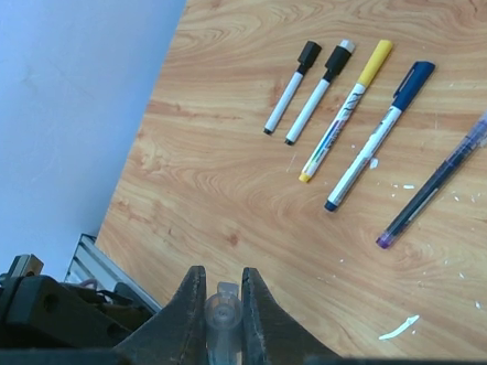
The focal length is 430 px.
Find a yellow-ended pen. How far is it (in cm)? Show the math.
Pixel: (385, 46)
Edge pixels: (304, 181), (388, 41)
Apparent span = sqrt((388 - 304)^2 + (181 - 41)^2) = 163 px
True span: about 14.0 cm
Depth = focal length * true span / apparent span = 430 * 14.0 / 163 = 36.9 cm
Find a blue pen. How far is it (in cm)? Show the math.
Pixel: (422, 70)
Edge pixels: (325, 207), (427, 61)
Apparent span = sqrt((427 - 325)^2 + (207 - 61)^2) = 178 px
True span: about 13.9 cm
Depth = focal length * true span / apparent span = 430 * 13.9 / 178 = 33.6 cm
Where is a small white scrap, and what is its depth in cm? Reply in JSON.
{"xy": [412, 320], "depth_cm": 29.8}
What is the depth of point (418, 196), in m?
0.311
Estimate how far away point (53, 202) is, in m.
0.743
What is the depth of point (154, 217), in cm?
61.0
